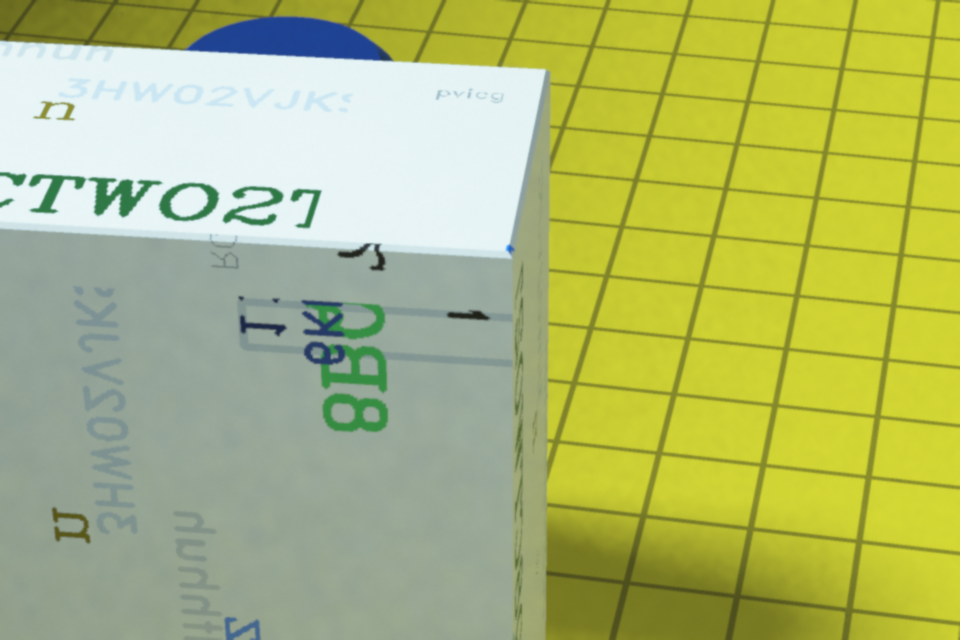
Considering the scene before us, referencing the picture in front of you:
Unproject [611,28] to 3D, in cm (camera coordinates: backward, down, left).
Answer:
(-92.9, -9.6, -4.4)

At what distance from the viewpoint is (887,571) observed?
690mm

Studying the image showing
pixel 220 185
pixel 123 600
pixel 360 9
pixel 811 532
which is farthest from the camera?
pixel 360 9

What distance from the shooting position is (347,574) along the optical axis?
46.8 cm

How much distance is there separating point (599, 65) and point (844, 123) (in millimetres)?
84

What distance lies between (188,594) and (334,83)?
3.54 inches

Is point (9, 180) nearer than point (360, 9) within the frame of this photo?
Yes

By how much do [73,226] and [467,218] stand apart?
2.41 inches

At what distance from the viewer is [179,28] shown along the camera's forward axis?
0.931 meters

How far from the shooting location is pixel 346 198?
1.453ft

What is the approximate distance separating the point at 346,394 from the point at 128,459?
4.0 centimetres

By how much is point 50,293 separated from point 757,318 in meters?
0.371

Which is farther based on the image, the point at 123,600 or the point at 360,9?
the point at 360,9

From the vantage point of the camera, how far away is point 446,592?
467 mm

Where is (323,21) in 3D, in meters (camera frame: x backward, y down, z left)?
(-0.646, -0.069, 0.036)

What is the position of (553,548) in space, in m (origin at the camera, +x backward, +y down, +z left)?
(-0.699, 0.057, -0.018)

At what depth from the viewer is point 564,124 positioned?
876 mm

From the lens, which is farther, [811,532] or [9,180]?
[811,532]

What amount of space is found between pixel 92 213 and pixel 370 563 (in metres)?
0.076

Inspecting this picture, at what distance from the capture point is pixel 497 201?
0.442 metres

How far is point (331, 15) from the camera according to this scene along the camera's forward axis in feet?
3.076

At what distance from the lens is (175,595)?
475mm

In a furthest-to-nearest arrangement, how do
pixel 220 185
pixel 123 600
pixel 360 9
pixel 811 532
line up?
1. pixel 360 9
2. pixel 811 532
3. pixel 123 600
4. pixel 220 185
